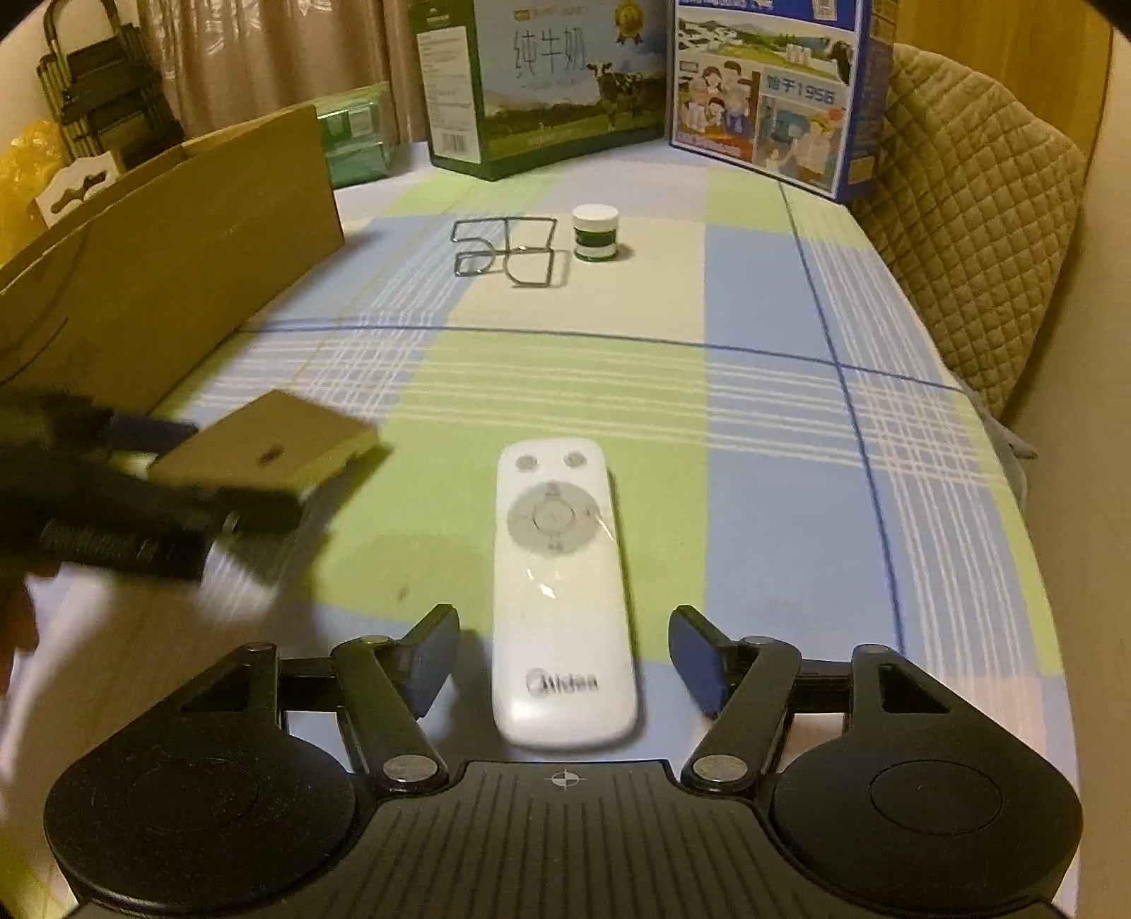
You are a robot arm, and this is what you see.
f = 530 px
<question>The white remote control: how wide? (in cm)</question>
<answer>4.1</answer>
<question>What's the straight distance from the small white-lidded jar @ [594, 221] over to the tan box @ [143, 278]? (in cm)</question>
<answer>28.8</answer>
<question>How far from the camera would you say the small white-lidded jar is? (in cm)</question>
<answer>30.8</answer>
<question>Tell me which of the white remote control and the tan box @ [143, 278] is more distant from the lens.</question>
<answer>tan box</answer>
